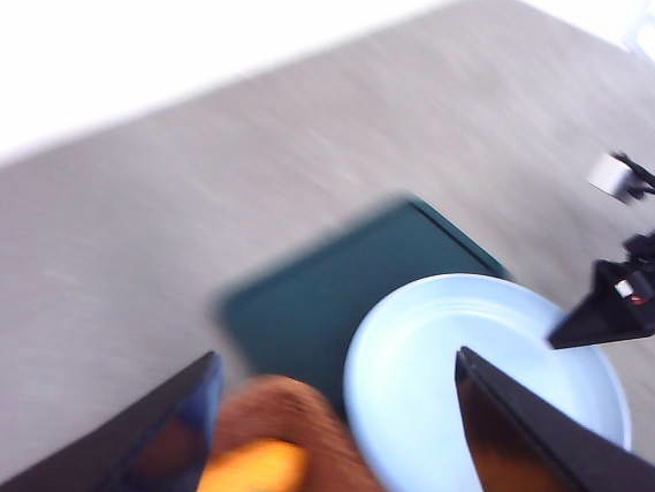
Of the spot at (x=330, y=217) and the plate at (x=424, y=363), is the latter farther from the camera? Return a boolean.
False
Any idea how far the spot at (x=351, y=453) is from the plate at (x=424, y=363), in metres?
0.108
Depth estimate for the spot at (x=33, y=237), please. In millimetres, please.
589
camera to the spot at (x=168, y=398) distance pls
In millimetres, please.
101
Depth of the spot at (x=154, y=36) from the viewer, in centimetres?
69.8
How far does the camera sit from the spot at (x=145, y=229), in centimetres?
59.4
